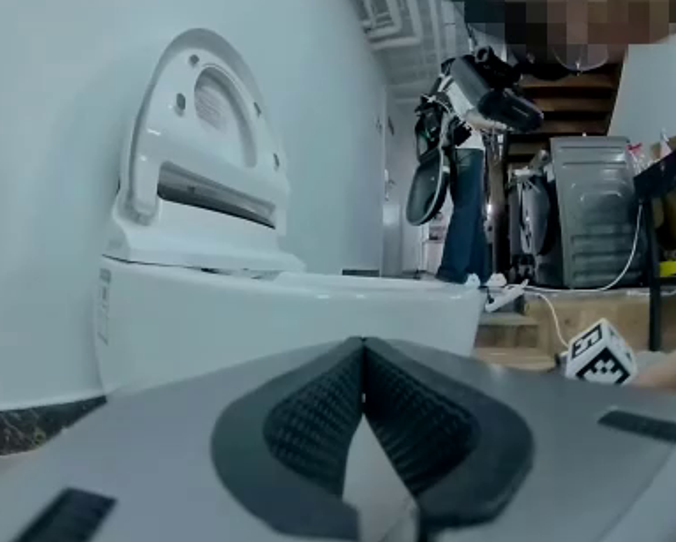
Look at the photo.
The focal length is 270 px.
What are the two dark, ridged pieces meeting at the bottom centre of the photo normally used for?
Gripping and holding objects
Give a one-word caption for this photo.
Bathroom
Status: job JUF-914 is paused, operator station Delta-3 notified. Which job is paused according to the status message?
JUF-914
From this vantage point, how far off is the toilet located at <253, 292>? Roughly is fine.
about 23 centimeters
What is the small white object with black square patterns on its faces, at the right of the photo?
A cube with printed markers
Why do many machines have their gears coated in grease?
Grease reduces friction and wear between the moving teeth.
